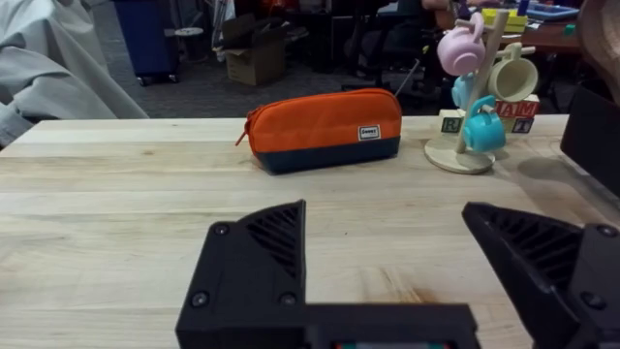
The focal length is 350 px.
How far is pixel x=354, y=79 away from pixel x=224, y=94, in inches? 47.4 inches
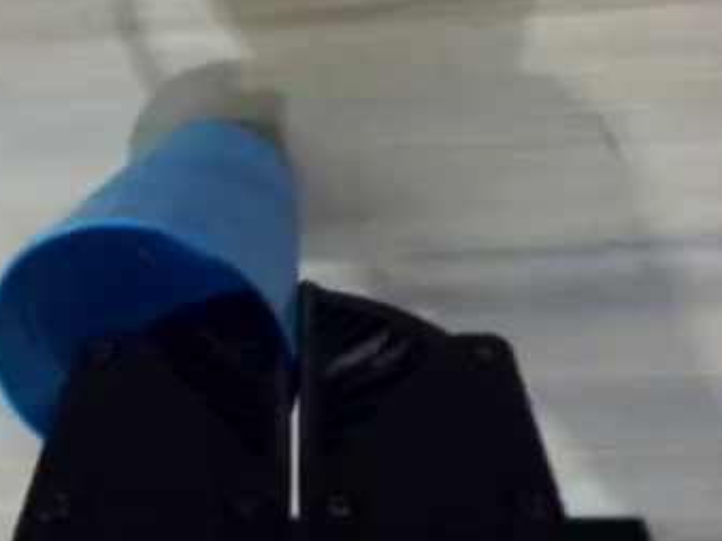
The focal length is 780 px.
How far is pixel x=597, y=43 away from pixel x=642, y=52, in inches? 0.6 inches
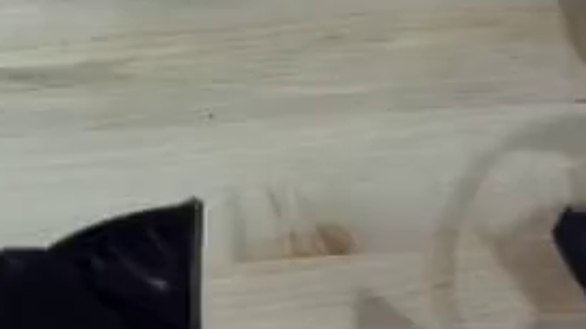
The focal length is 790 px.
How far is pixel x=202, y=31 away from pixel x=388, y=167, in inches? 6.0 inches
